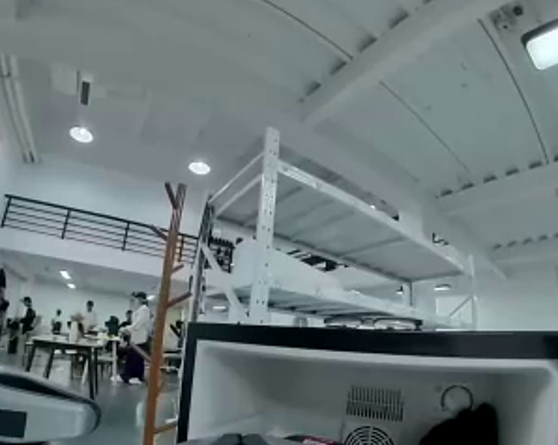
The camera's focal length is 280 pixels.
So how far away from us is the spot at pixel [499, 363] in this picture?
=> 0.18 metres
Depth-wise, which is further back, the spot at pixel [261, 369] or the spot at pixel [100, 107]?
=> The spot at pixel [100, 107]
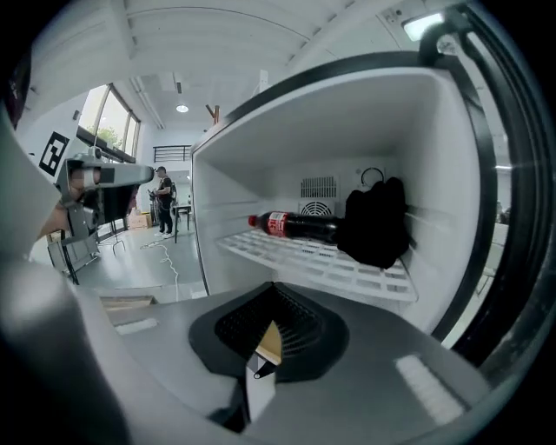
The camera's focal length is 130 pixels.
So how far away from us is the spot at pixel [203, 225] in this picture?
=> 0.27 metres
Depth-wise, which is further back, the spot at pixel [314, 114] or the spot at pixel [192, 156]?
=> The spot at pixel [192, 156]
